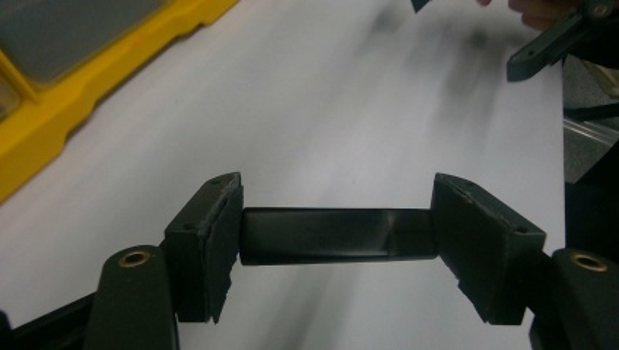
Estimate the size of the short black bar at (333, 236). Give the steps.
Actual size ≈ 5.3 cm
Edge pixels: (240, 236), (434, 236)
Apparent size = 434 - 240 = 194 px
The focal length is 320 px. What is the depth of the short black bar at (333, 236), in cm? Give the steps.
Distance = focal length × actual size / apparent size = 320 × 5.3 / 194 = 8.7 cm
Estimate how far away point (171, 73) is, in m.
0.223
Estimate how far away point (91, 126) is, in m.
0.190
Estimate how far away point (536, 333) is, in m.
0.064
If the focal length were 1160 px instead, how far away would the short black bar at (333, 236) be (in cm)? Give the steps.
Distance = focal length × actual size / apparent size = 1160 × 5.3 / 194 = 31.7 cm
